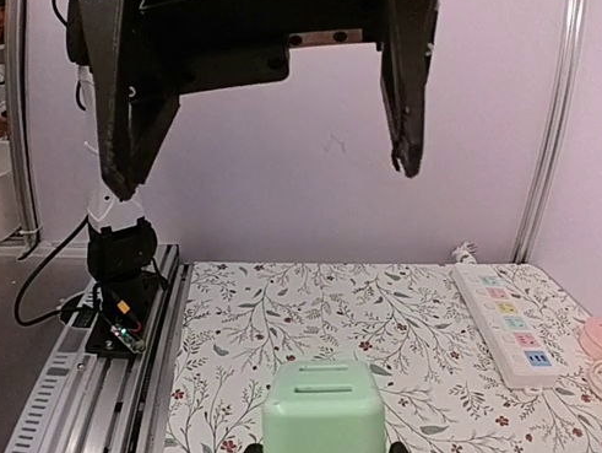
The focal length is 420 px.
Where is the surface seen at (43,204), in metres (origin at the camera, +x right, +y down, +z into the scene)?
(-0.488, -0.046, 0.692)

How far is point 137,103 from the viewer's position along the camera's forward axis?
131 millimetres

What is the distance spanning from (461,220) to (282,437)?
81.5 cm

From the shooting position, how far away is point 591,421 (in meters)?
0.400

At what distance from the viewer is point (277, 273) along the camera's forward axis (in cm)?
70.4

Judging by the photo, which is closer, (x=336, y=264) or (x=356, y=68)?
(x=356, y=68)

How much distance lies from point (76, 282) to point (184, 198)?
243mm

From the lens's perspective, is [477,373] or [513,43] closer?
[477,373]

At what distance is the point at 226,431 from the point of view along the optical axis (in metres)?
0.392

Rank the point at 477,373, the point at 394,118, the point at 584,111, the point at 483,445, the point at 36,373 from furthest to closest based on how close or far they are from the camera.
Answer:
the point at 584,111
the point at 477,373
the point at 36,373
the point at 483,445
the point at 394,118

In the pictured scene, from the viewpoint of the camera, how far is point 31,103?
0.616 meters

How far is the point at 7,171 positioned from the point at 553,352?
39.12 inches

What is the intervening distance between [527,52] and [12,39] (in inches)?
36.79

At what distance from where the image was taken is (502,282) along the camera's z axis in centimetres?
66.5

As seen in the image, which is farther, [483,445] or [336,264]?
[336,264]

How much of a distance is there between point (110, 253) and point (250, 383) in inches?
8.99

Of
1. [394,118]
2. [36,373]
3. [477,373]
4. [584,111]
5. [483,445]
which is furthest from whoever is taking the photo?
[584,111]

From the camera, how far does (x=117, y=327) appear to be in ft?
1.605

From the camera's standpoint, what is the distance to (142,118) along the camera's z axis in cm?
13.5

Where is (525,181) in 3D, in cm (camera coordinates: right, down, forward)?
(47.3, -10.1, 79.7)

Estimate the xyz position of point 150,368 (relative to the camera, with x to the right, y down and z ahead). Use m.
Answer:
(-0.184, 0.170, 0.466)

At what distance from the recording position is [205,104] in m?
0.671

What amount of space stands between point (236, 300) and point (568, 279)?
0.632 meters
